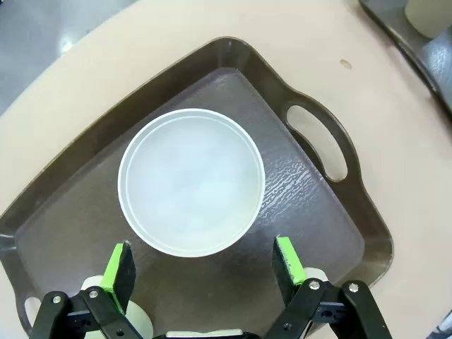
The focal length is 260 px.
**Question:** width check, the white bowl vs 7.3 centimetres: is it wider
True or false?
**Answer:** true

